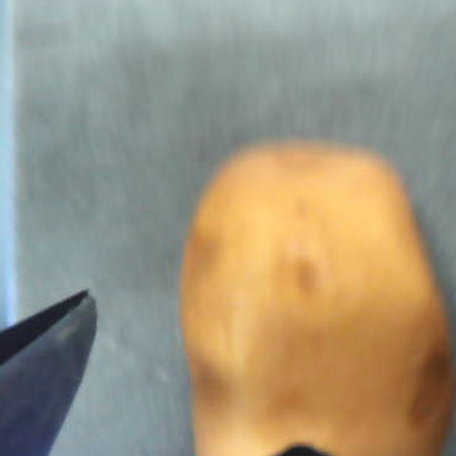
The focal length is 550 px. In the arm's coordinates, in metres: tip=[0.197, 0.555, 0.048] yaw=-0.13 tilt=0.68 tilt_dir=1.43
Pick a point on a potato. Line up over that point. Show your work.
Potato: pixel (315, 310)
Where the gripper would land: (293, 304)
Gap right in the picture ≈ 0.004 m
Gap up in the picture ≈ -0.005 m
Picture right, in the arm's axes = (cos(yaw), sin(yaw)) = (cos(-0.13), sin(-0.13)) = (0.992, -0.130)
Picture up, in the arm's axes = (-sin(yaw), cos(yaw)) = (0.130, 0.992)
Move = gap right × picture right + gap up × picture up = 0.004 × (0.992, -0.130) + (-0.005) × (0.130, 0.992) = (0.003, -0.005) m
New position = tip + move = (0.197, 0.555) + (0.003, -0.005) = (0.200, 0.550) m
Length of the move = √(0.003² + (-0.005)²) = 0.006 m
Already lined up (within 0.02 m)? 0.006 < 0.02, so yes
